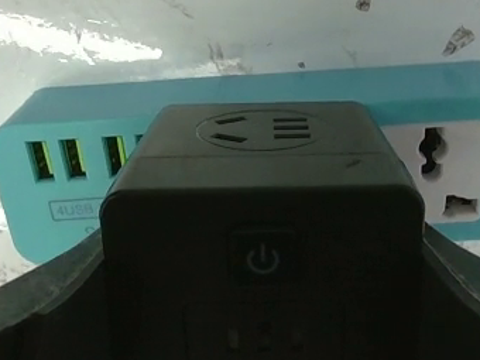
Question: After going 3 cm forward, am I still short of the teal power strip near (57,154)?
[A] Yes [B] No
Answer: B

Question: How far off is the black cube socket near (261,222) from whoever took this picture?
[A] 5.4 cm [B] 2.9 cm [C] 10.1 cm [D] 19.0 cm
Answer: C

Question: lateral delta fingertips to the teal power strip near (57,154)
[A] left 5.9 cm [B] right 5.9 cm
Answer: A

